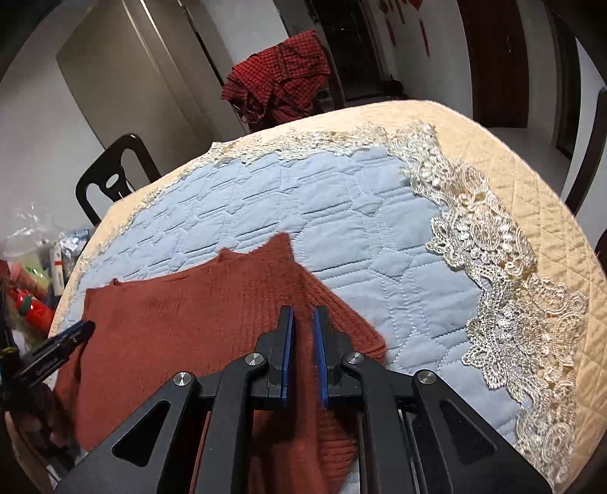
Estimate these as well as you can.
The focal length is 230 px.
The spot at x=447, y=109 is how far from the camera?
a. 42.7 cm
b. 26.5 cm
b. 26.5 cm
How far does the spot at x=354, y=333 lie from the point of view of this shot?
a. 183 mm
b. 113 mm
b. 113 mm
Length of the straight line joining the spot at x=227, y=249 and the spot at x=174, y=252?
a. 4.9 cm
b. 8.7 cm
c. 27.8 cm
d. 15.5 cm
b. 8.7 cm
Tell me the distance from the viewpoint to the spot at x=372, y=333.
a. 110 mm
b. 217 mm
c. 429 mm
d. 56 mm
a. 110 mm
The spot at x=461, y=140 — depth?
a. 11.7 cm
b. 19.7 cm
b. 19.7 cm
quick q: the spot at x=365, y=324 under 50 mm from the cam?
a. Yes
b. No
b. No
